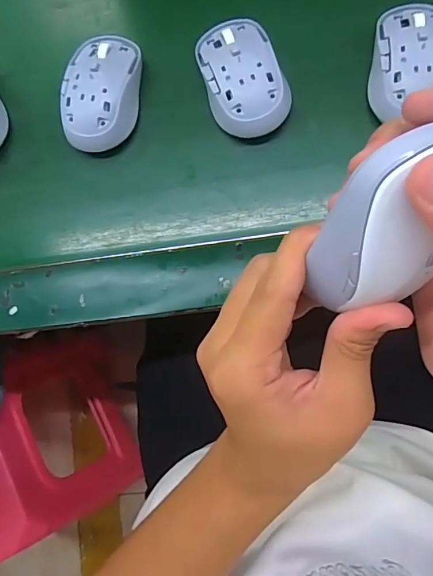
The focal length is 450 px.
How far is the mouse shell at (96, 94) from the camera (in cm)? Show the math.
Edge pixels: (105, 35), (96, 154)
Real size: about 10.2 cm
Size in pixels = sqrt((105 - 96)^2 + (154 - 35)^2) = 119 px
Distance = focal length * real size / size in pixels = 450 * 10.2 / 119 = 38.6 cm
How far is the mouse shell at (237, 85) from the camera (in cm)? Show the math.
Edge pixels: (220, 24), (265, 136)
Real size: about 9.8 cm
Size in pixels = sqrt((265 - 220)^2 + (136 - 24)^2) = 121 px
Distance = focal length * real size / size in pixels = 450 * 9.8 / 121 = 36.4 cm
